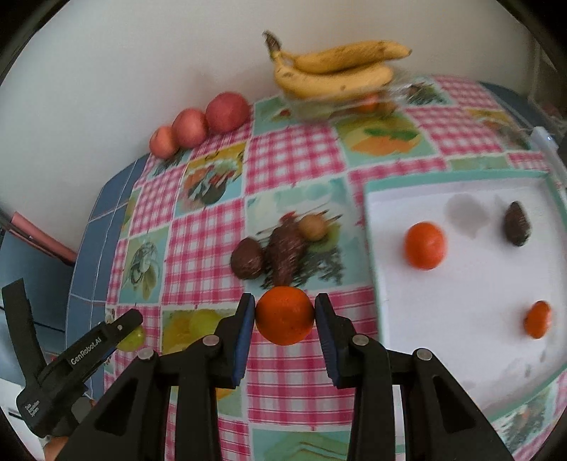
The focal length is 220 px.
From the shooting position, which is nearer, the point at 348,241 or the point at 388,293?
the point at 388,293

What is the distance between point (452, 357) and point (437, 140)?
245 mm

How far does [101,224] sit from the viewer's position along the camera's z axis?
16.26 inches

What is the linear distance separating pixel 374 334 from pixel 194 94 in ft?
1.65

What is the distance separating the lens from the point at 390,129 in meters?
0.23

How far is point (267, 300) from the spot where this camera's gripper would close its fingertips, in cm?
2.1

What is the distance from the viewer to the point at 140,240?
310mm

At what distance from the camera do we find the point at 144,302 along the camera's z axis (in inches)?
10.05

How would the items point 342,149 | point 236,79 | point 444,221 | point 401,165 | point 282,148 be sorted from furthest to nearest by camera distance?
1. point 236,79
2. point 282,148
3. point 342,149
4. point 401,165
5. point 444,221

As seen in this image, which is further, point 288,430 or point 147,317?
point 147,317

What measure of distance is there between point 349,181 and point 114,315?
402mm

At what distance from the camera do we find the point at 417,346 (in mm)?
140

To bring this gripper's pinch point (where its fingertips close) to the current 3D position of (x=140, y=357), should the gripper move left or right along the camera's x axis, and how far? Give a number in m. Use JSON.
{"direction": "left", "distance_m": 0.052}

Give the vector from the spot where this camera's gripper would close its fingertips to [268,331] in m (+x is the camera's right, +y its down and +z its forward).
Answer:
(-0.009, 0.010, -0.021)

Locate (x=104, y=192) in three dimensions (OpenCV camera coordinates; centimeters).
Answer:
(-55.6, -16.0, 49.6)

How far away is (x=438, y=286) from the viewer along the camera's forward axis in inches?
5.95

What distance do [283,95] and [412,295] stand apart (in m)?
0.28

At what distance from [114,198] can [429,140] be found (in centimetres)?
66.0

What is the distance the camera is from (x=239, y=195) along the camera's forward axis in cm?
26.5

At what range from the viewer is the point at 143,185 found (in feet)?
1.24

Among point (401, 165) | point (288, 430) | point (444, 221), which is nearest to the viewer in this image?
point (288, 430)

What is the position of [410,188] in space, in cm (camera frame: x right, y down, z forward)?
(12.5, -5.4, 18.0)

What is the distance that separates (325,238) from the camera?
21.0 centimetres

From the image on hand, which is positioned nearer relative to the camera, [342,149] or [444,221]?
[444,221]

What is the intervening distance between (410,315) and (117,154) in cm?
71.5

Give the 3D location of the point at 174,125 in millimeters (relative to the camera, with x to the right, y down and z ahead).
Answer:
(-202, -223, 328)

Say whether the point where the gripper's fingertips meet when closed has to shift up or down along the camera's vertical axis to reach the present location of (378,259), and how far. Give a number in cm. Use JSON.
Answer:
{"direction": "up", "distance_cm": 2.3}
